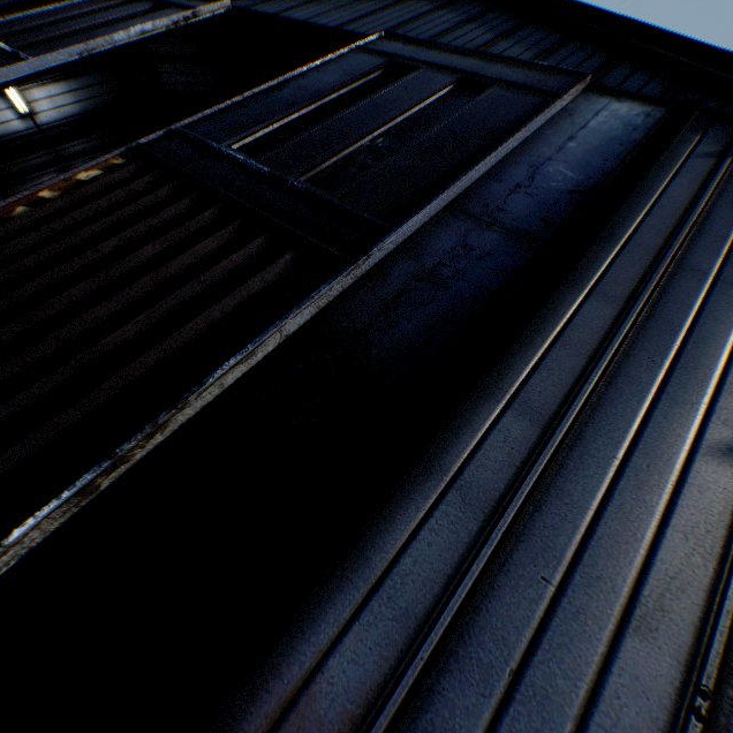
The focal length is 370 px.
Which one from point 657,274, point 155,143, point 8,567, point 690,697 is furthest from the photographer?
point 155,143

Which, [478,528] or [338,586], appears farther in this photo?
[478,528]

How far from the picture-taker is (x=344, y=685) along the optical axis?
7.12 ft

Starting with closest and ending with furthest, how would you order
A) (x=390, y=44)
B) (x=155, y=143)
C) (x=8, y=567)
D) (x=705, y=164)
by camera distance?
(x=8, y=567) < (x=705, y=164) < (x=155, y=143) < (x=390, y=44)

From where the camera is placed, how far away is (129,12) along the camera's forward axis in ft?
34.5

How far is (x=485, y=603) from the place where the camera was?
93.0 inches

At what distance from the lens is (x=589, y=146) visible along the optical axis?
5.42 meters

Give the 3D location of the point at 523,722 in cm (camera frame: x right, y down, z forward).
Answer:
(87, 197, 205)

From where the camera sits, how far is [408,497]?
9.04 ft

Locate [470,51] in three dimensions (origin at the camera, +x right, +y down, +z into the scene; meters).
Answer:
(2.07, -6.26, 7.31)

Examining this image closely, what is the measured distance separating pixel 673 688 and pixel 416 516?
1666mm

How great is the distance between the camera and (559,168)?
5125mm

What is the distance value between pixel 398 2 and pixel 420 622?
14.3 metres

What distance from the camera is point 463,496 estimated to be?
2.74 metres

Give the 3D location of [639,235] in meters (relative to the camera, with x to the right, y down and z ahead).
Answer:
(3.18, -1.52, 4.29)

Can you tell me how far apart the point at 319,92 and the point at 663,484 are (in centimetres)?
761

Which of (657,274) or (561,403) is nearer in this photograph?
(561,403)

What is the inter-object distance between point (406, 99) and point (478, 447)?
6.19 m

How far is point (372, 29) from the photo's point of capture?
358 inches

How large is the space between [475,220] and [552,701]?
445 cm

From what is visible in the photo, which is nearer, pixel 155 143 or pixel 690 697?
pixel 690 697

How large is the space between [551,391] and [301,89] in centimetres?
696

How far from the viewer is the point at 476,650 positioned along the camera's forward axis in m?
2.23
